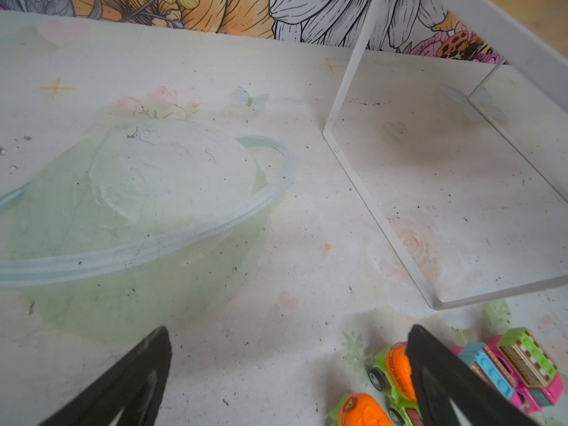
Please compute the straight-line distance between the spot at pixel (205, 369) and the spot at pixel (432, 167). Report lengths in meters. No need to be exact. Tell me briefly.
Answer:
Approximately 0.31 metres.
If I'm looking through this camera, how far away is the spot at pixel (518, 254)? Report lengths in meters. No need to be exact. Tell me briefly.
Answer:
Depth: 0.26 metres.
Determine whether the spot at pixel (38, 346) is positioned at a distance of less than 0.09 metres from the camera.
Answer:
No.
